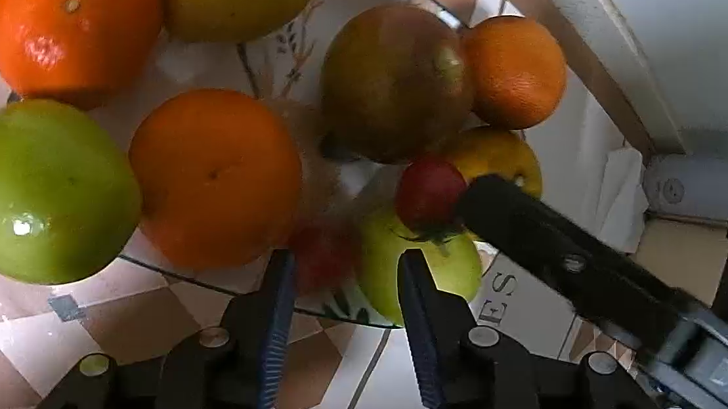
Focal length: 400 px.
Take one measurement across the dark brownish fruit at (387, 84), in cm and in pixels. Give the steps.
Physical size ≈ 5.9 cm
Edge pixels: (324, 116), (461, 48)
Size in the image = √((461 − 324)² + (116 − 48)²) = 153 px
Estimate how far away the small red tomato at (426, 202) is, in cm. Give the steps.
Physical size ≈ 2.7 cm
Edge pixels: (417, 231), (441, 158)
Size in the image = √((441 − 417)² + (231 − 158)²) = 77 px
Depth = focal length × physical size ÷ size in the image = 400 × 2.7 ÷ 77 = 14.0 cm
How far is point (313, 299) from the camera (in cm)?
16.4
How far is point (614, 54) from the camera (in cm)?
29.1
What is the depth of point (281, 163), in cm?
12.6
